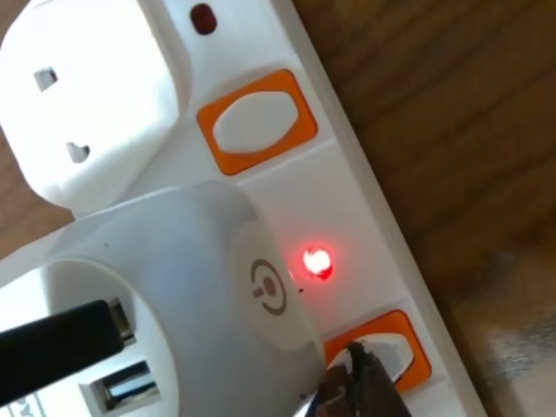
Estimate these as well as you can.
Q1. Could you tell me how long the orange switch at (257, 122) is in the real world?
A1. roughly 0.023 m

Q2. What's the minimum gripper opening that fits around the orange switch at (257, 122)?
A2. roughly 0.016 m

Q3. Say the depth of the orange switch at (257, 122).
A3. roughly 0.103 m

